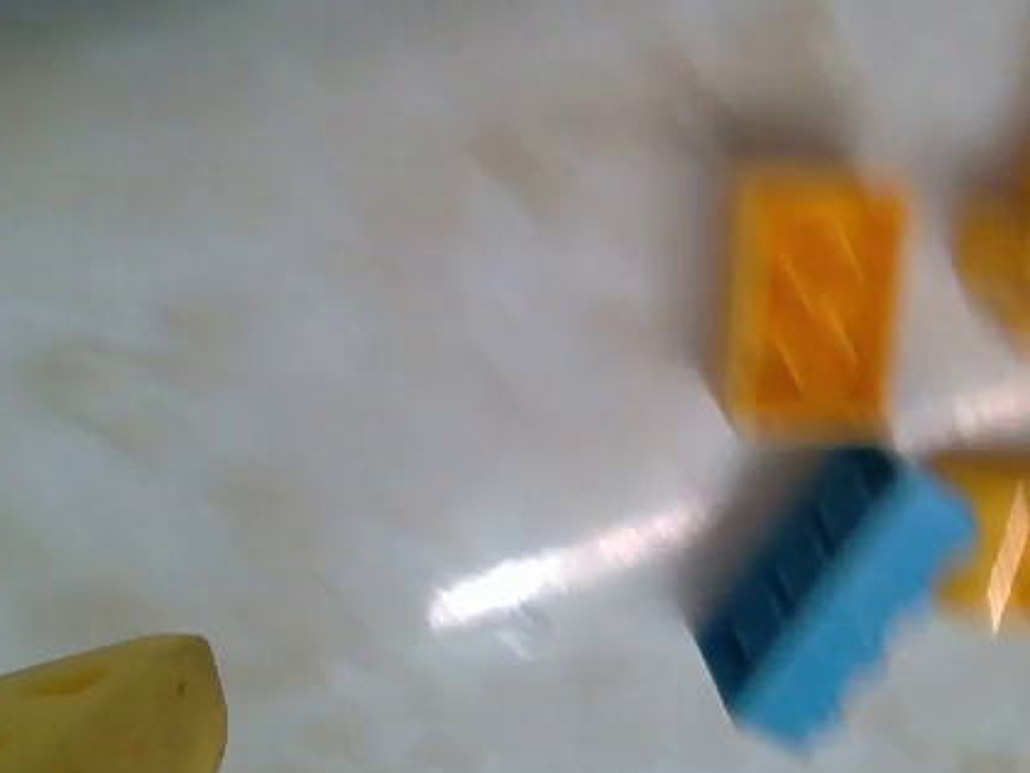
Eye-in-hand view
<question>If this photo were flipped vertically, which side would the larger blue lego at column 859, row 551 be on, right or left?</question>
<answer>right</answer>
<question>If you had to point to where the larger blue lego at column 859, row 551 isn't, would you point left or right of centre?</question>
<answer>left</answer>
